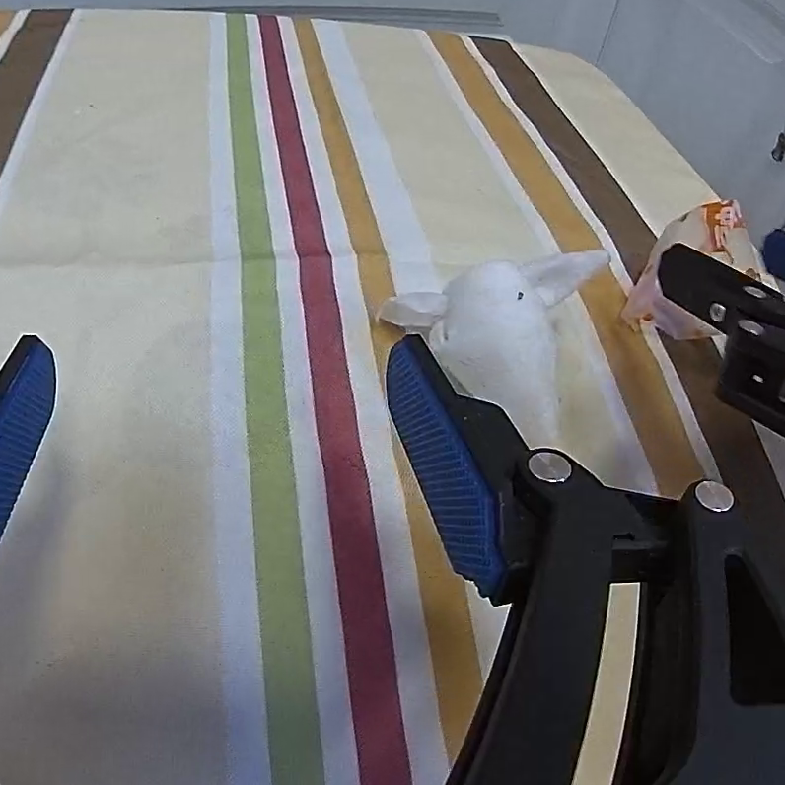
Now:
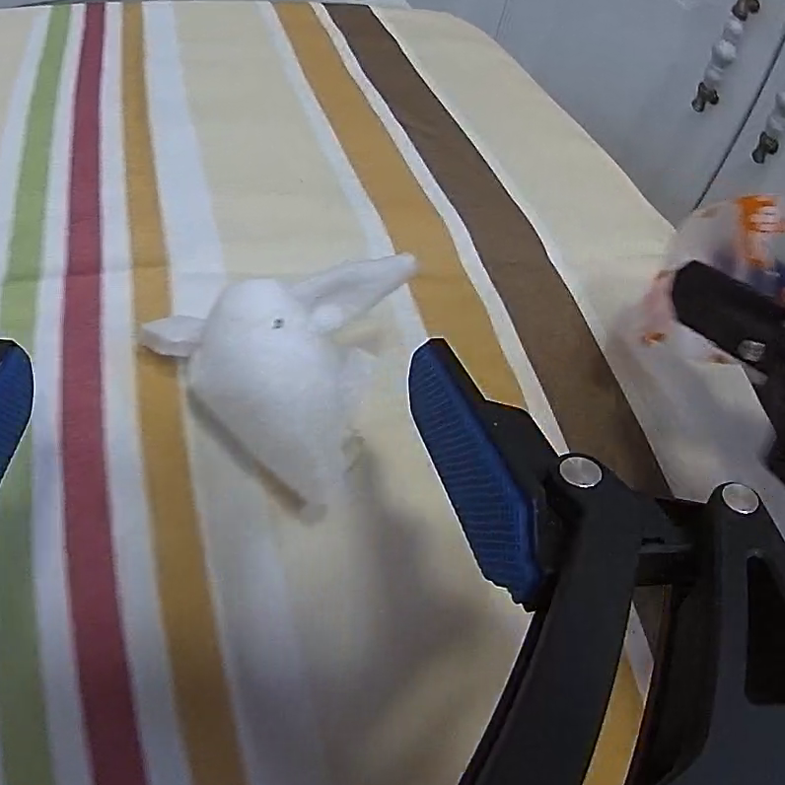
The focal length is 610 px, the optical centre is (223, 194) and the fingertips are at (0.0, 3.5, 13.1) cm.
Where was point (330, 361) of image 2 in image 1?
[552, 330]
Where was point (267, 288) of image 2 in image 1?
[504, 268]
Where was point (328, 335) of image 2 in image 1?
[546, 312]
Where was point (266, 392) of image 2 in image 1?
[510, 353]
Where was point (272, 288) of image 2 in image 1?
[508, 268]
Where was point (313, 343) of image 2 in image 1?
[542, 315]
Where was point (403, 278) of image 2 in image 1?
[600, 270]
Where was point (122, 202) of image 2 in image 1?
[335, 198]
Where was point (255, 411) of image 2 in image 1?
[499, 371]
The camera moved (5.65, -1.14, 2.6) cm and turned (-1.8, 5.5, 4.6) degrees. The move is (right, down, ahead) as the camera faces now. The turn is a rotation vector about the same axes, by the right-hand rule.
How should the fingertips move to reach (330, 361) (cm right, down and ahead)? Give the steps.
Same point in image 1: (552, 330)
Lens distortion: too large to triangulate
Estimated depth ≈ 13.5 cm
Right of the camera ≈ 2.5 cm
Down from the camera ≈ 3.8 cm
Offset = (right, down, depth) - fingertips = (2.5, 3.8, 13.5) - (0.0, 3.5, 13.1) = (2.5, 0.3, 0.4) cm
Between the fingers? maybe
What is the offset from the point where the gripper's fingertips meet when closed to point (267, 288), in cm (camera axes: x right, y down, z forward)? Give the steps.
Same point in image 1: (504, 268)
Lens distortion: too large to triangulate
Estimated depth ≈ 14.1 cm
Right of the camera = (x - centre x) * depth / focal length = (267 - 223) * 14.1 / 610 = 1.0 cm
Down from the camera = (y - centre y) * depth / focal length = (288 - 194) * 14.1 / 610 = 2.2 cm
Offset = (right, down, depth) - fingertips = (1.0, 2.2, 14.1) - (0.0, 3.5, 13.1) = (1.0, -1.3, 1.0) cm
Between the fingers? maybe
